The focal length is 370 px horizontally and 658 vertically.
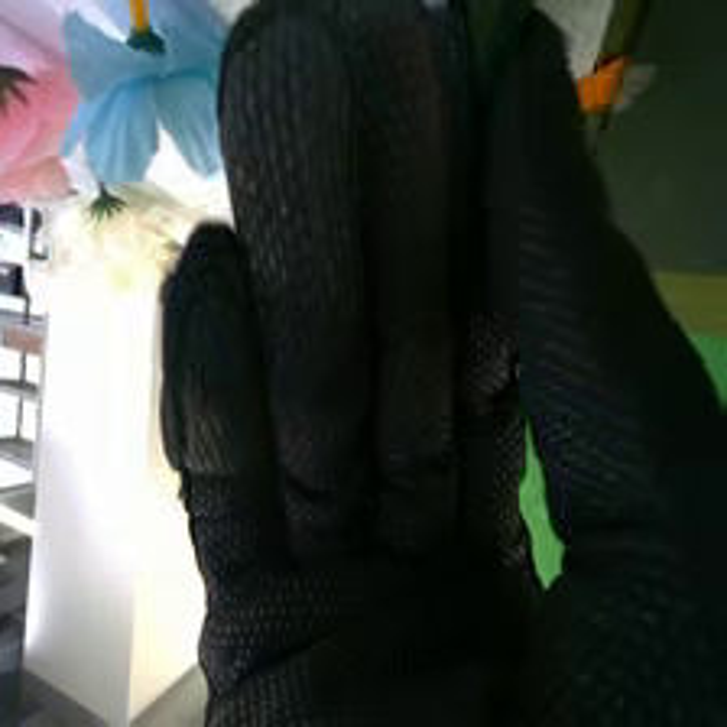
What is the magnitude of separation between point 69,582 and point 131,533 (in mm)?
592

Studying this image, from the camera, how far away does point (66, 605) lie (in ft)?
9.02

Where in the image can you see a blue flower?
(137, 105)

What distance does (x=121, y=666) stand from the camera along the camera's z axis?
263.4cm

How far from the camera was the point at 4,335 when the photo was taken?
3.56 m

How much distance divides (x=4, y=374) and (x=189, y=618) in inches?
96.38

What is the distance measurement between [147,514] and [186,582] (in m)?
0.56

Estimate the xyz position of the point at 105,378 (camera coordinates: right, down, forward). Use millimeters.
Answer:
(-1975, 72, 2744)

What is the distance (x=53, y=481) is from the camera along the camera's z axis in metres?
2.82

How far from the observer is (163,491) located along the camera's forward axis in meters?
2.79

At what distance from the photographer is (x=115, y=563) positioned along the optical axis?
2671mm

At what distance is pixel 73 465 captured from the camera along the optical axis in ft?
9.13

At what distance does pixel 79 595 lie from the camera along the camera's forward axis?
107.45 inches

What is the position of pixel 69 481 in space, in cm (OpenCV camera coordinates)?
(-227.9, 52.1, 278.3)

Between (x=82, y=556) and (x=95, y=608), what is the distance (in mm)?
244
